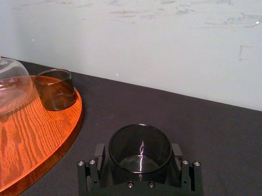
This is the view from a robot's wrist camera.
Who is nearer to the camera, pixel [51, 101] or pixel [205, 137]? Pixel [205, 137] is the nearer one.
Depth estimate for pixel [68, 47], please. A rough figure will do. 447 mm or so.
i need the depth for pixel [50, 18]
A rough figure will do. I'd say 424 mm.
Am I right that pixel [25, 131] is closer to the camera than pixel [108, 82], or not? yes
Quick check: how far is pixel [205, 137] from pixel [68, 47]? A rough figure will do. 406 mm
